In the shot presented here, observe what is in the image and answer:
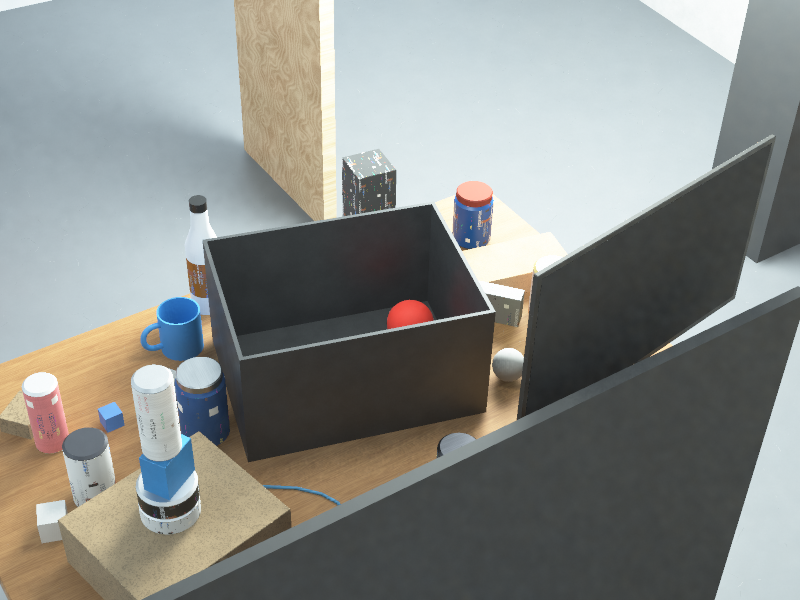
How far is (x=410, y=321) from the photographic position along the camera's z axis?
2125mm

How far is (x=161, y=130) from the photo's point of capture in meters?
3.954

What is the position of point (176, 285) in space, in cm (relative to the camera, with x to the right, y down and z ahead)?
(-60.4, -3.9, 337.4)

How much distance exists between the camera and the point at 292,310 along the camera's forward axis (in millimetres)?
2191

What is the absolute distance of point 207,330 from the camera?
7.232 feet

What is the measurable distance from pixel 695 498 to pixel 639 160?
77.76 inches

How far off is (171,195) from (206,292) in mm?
1552

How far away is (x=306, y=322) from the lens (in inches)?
87.37

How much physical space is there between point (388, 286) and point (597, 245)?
577 millimetres

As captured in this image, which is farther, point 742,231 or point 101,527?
point 742,231

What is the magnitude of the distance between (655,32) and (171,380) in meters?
3.342

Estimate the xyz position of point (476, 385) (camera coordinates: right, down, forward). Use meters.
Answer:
(0.123, 0.138, 2.016)

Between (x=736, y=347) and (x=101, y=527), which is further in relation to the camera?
(x=736, y=347)

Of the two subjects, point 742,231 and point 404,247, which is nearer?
point 742,231

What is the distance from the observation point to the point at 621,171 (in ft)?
12.579

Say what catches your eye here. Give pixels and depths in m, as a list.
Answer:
- mug (177, 329): 2.097 m
- jar (473, 214): 2.337 m

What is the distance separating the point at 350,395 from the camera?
1.943 m

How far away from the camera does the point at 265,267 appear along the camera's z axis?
2112 mm
